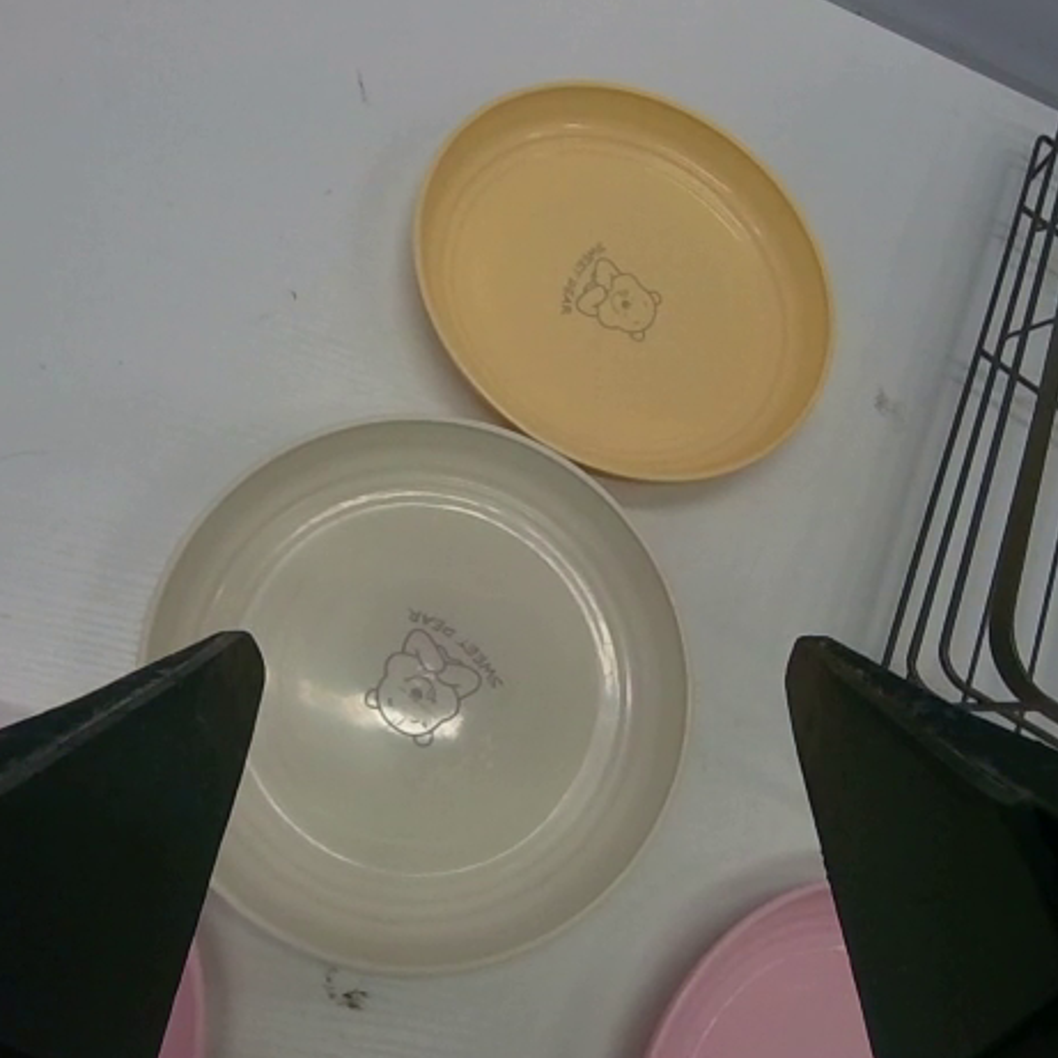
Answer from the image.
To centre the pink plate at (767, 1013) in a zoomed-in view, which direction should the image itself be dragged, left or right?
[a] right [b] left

b

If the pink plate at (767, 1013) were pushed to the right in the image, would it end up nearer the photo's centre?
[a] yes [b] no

b

